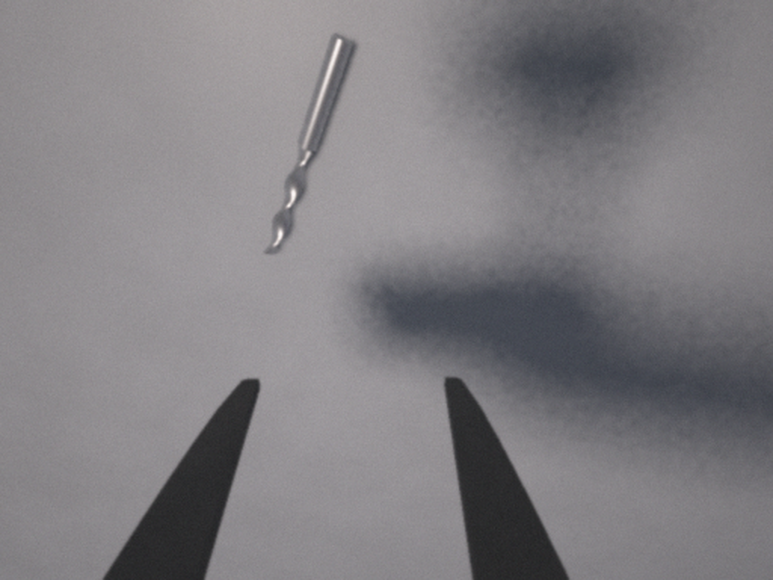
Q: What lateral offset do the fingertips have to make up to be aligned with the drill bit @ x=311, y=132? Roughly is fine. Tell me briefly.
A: It comes to 2 centimeters left.
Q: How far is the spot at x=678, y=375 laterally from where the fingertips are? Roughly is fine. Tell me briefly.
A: Estimate: 18 centimeters right.
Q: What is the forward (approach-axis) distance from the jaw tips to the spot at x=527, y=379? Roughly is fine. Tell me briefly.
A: 8 centimeters from the fingertips.
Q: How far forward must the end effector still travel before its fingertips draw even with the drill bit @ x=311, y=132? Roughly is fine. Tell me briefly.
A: 8 centimeters more.
